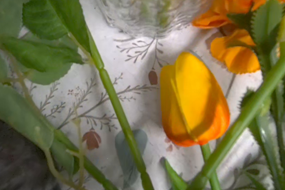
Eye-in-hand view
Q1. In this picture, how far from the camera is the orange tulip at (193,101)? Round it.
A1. ~4 in

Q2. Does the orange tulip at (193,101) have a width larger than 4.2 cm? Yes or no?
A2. no

